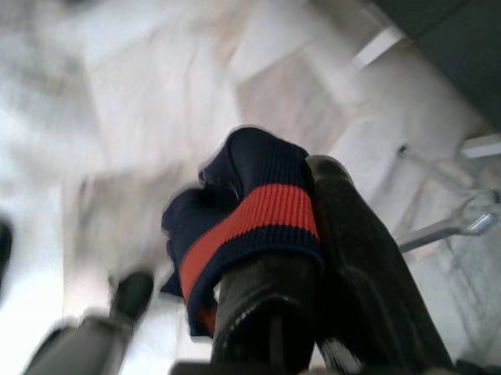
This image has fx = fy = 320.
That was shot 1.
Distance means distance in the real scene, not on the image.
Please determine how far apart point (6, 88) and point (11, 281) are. That's roughly 39.2 cm.
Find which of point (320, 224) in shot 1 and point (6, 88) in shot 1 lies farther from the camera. That's point (6, 88) in shot 1.
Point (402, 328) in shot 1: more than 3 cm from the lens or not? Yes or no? Yes
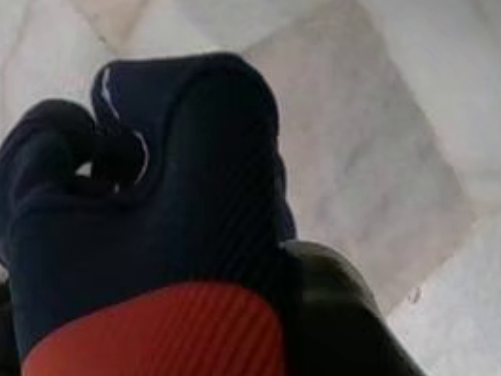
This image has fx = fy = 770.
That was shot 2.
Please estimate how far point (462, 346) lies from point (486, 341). I'd say 2.3 cm.
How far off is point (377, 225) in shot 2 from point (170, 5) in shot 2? 25.8 cm or so.
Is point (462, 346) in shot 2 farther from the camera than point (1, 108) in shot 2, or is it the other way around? Point (462, 346) in shot 2 lies farther out.
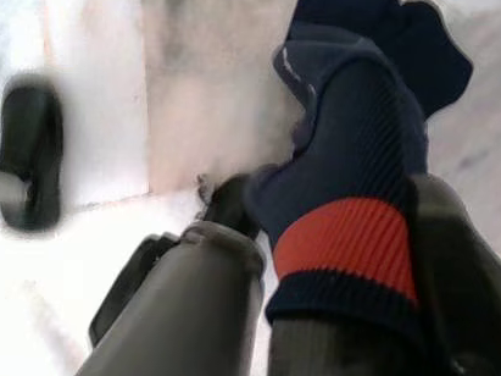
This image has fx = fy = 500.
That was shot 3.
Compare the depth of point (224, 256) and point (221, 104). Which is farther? Point (221, 104) is deeper.
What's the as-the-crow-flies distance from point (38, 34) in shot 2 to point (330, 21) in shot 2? Approximately 23.8 cm.
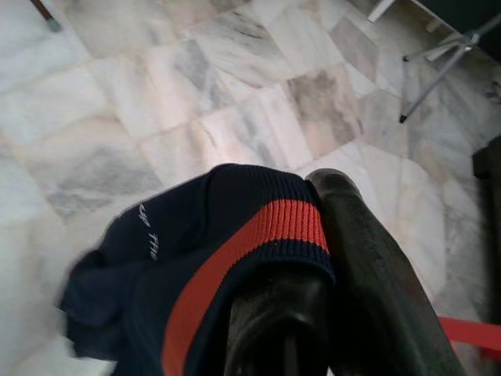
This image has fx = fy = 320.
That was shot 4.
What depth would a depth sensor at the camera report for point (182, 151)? Point (182, 151) sits about 90.0 cm away.
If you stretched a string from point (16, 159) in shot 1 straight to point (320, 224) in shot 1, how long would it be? Somewhere around 76.5 cm.
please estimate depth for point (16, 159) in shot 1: The camera is 64.4 cm from point (16, 159) in shot 1.
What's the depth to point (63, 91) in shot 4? Point (63, 91) in shot 4 sits about 83.0 cm away.
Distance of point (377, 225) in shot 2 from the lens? Depth: 69.6 cm.
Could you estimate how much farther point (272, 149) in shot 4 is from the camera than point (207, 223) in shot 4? Depth difference is 92.1 cm.
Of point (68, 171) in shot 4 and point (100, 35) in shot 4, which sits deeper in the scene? The farther one is point (100, 35) in shot 4.
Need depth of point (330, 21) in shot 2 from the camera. About 66.8 cm from the camera.
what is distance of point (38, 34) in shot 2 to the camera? Looks like 61.3 cm.
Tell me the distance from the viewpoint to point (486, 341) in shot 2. 73.0 cm from the camera.
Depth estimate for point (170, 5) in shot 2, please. Close to 63.5 cm.
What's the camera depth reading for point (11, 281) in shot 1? Roughly 61.7 cm from the viewpoint.
